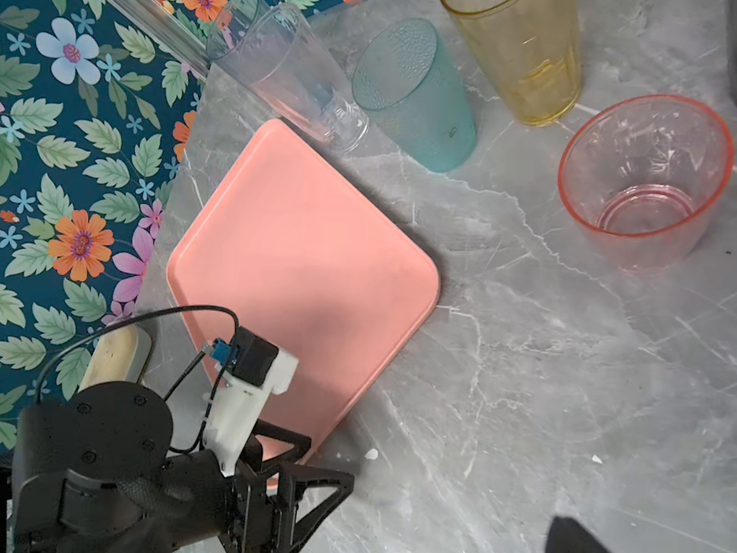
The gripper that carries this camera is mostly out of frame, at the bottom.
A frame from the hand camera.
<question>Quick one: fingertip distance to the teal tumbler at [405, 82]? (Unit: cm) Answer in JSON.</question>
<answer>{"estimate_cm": 31.4}</answer>
